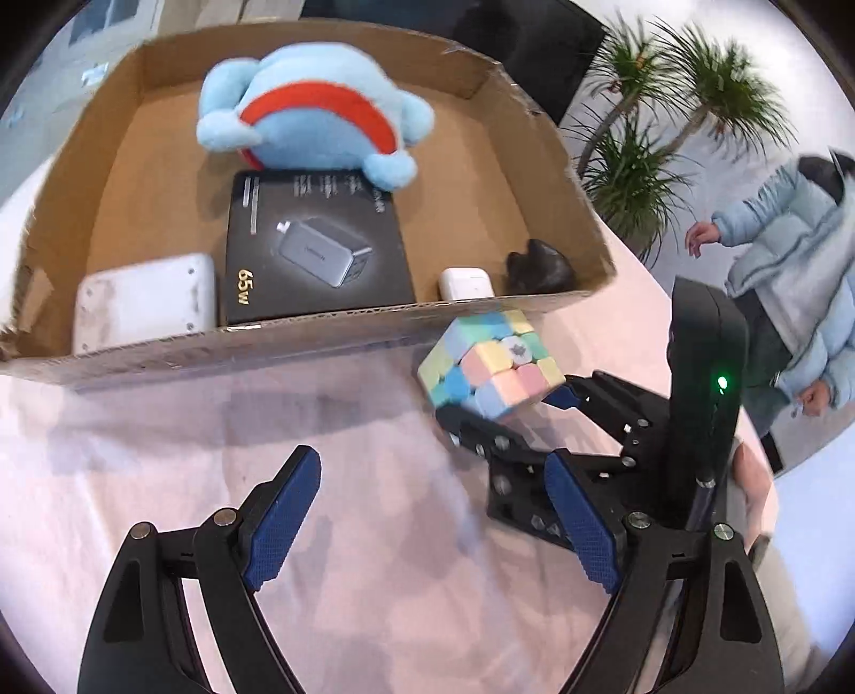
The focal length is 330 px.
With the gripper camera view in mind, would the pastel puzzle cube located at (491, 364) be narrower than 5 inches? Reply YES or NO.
YES
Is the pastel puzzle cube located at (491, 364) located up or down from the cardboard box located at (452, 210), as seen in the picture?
down
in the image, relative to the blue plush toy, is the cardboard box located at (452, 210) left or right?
right
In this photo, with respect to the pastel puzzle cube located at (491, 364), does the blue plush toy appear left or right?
left
